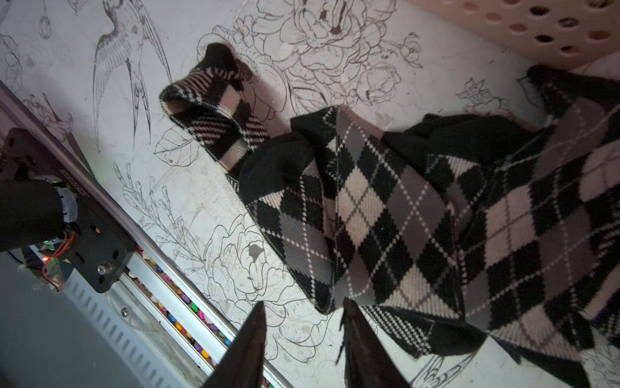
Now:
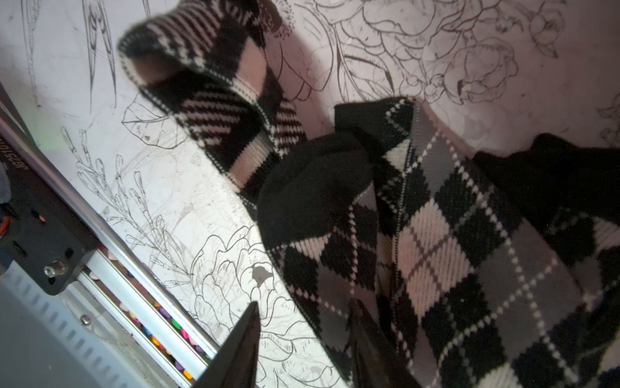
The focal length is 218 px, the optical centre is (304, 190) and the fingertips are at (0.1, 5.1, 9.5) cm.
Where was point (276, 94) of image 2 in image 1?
[246, 113]
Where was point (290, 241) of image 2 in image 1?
[258, 197]
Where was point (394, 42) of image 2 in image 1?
[322, 74]
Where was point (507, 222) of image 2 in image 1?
[397, 169]
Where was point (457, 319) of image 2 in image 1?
[381, 243]
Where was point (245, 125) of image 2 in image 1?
[229, 134]
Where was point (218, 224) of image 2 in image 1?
[221, 216]
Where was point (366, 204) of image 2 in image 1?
[310, 174]
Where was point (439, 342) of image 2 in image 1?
[371, 261]
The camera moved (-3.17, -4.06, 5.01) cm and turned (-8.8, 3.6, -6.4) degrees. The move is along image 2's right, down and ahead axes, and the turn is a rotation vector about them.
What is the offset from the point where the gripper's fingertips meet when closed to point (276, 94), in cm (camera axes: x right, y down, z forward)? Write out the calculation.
Same point in image 1: (246, 113)
Lens distortion: small
With the camera's turn undone = (246, 113) rotated by (8.8, -3.6, 6.4) degrees = (238, 63)
Parallax in x = 238 - 276 = -38 px
Pixels from centre = 238 - 304 = -66 px
Depth = (focal length * move right - pixels from centre * move ahead) / parallax = (218 * (-3.17) - (-66) * 5.01) / (-38) = (-691.06 - (-330.66)) / (-38) = -360.4 / (-38) = 9.5 cm
Right of the camera ≈ -1.2 cm
Down from the camera ≈ -3.9 cm
From the fingertips = (right, down, depth) - fingertips = (-1.2, -3.9, 9.5) - (0.1, 5.1, 9.5) = (-1.3, -9.0, 0.0) cm
Between the fingers? no
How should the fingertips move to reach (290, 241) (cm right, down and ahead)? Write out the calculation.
Same point in image 1: (258, 197)
Lens distortion: small
With the camera's turn undone = (258, 197) rotated by (8.8, -3.6, 6.4) degrees = (244, 157)
Parallax in y = 157 - 241 = -84 px
Pixels from centre = 157 - 190 = -33 px
Depth = (focal length * move down - pixels from centre * move ahead) / parallax = (218 * (-4.06) - (-33) * 5.01) / (-84) = (-885.08 - (-165.33)) / (-84) = -719.75 / (-84) = 8.6 cm
Right of the camera = (x - centre x) * depth / focal length = (290 - 304) * 8.6 / 218 = -0.6 cm
Down from the camera = (y - centre y) * depth / focal length = (241 - 190) * 8.6 / 218 = 2.0 cm
From the fingertips = (right, down, depth) - fingertips = (-0.6, 2.0, 8.6) - (0.1, 5.1, 9.5) = (-0.7, -3.1, -0.9) cm
Between the fingers? no
